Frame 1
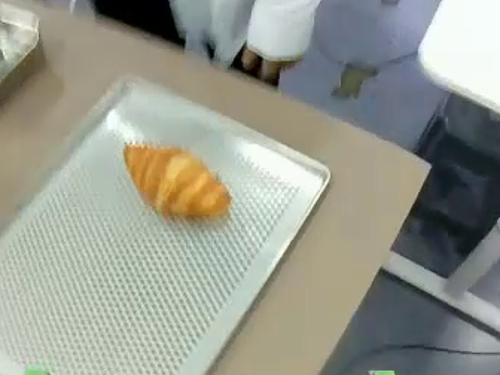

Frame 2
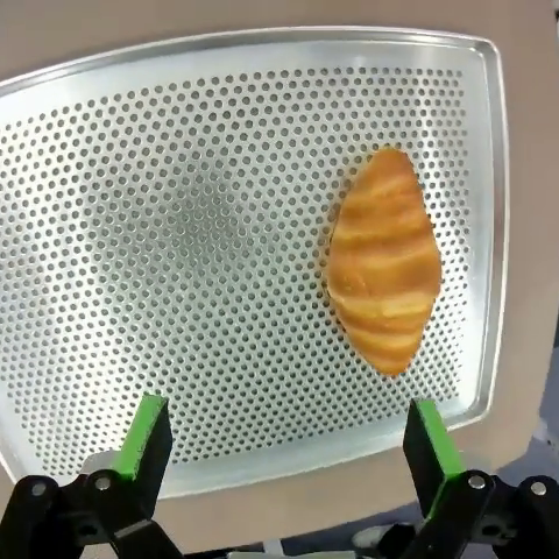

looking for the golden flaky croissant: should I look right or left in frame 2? right
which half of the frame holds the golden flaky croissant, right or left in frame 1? left
